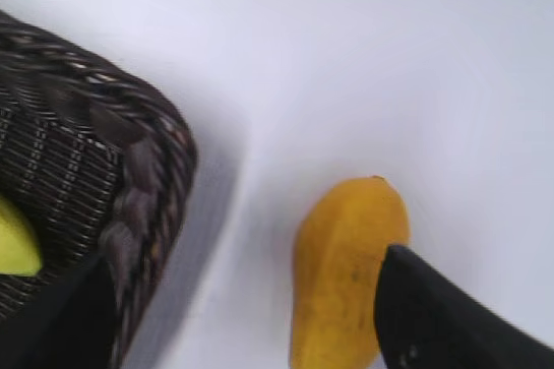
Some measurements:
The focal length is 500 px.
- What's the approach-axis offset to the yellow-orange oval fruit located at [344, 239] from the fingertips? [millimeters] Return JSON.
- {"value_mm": 106}
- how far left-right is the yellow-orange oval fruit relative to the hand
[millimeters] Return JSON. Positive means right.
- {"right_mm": 47}
